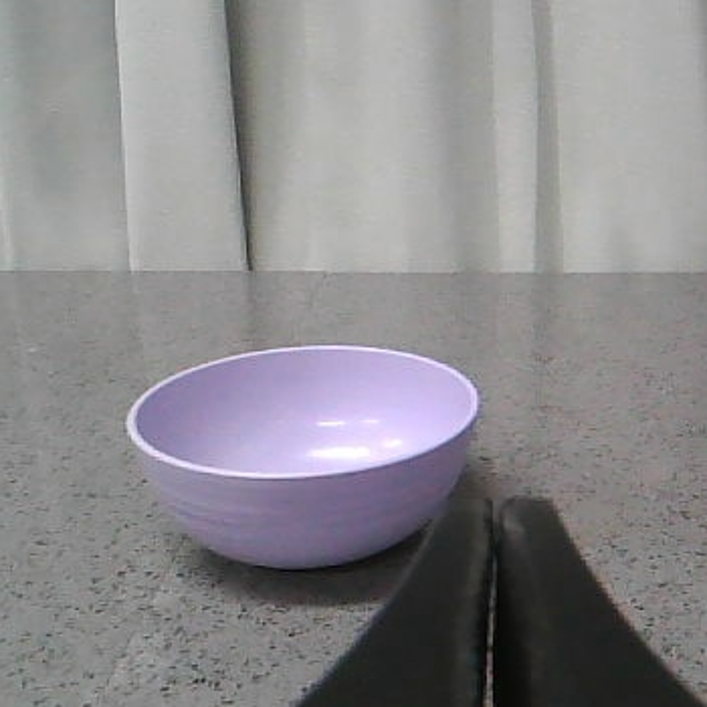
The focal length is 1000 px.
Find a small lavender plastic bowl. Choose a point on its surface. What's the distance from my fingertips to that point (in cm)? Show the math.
Where the fingertips would meet: pixel (499, 574), depth ≈ 12.0 cm
Small lavender plastic bowl: pixel (293, 457), depth ≈ 43.9 cm
Forward = object depth − fingertip depth = 43.9 − 12.0 = 31.9 cm
Right of the fingertips ≈ -9.0 cm
Down from the fingertips ≈ 2.8 cm
Straight-line distance = √(forward² + right² + down²) = √(31.9² + (-9.0)² + 2.8²) = 33.3 cm
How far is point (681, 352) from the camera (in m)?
0.64
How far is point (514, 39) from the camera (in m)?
0.80
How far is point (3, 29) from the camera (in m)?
0.76
